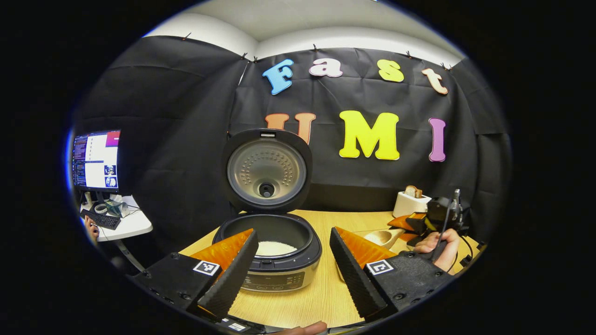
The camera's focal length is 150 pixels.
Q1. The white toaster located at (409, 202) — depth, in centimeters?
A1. 49.9 cm

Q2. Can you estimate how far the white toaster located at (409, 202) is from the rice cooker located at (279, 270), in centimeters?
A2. 62.3 cm

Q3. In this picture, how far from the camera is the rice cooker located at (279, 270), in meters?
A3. 0.164 m

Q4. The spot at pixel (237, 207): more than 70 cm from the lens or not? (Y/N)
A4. N

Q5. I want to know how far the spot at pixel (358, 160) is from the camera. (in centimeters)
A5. 71.6 cm

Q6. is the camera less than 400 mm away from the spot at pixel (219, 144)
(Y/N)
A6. N

